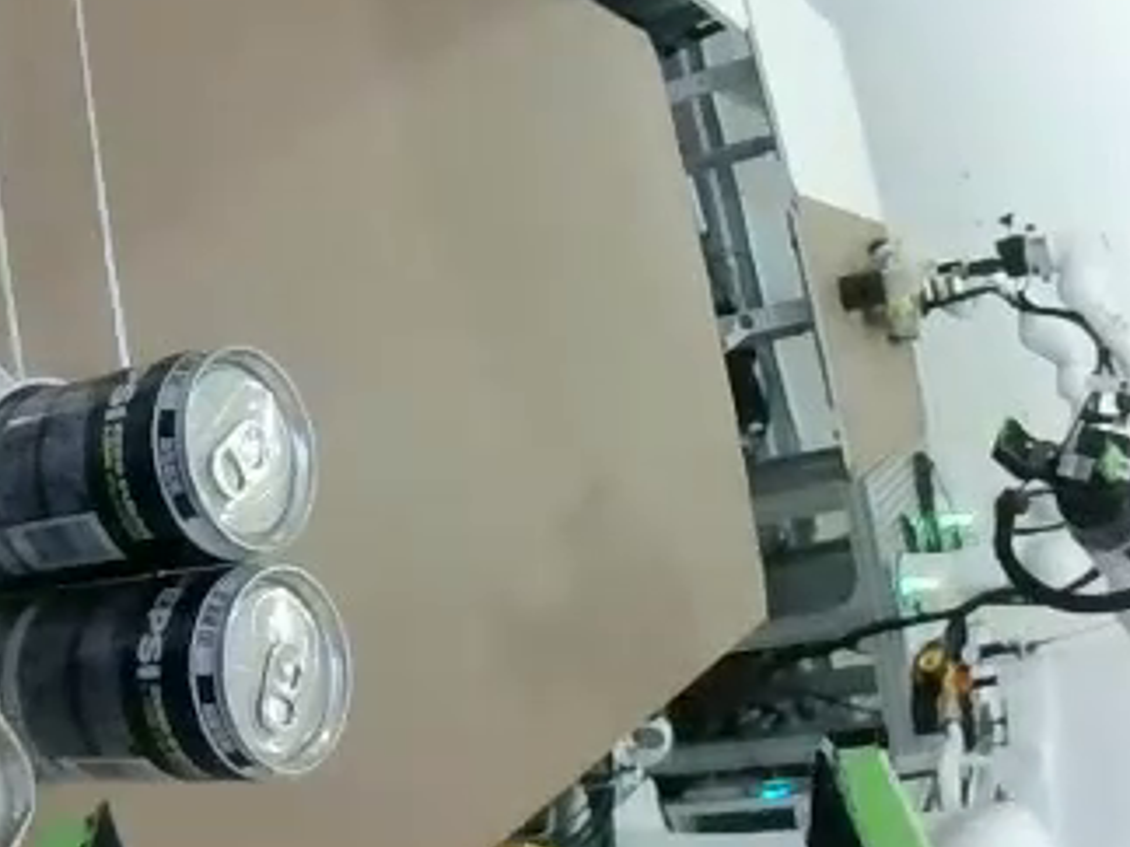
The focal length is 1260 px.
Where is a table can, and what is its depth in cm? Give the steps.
Position in the image: (169, 463)
Opposite edges: (132, 373), (153, 568)
Apparent size = sqrt((153 - 132)**2 + (568 - 373)**2) = 196 px
True size ~ 5.0 cm
Depth = focal length * true size / apparent size = 1260 * 5.0 / 196 = 32.1 cm
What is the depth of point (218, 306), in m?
0.560
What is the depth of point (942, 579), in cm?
291.2
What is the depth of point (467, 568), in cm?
71.7
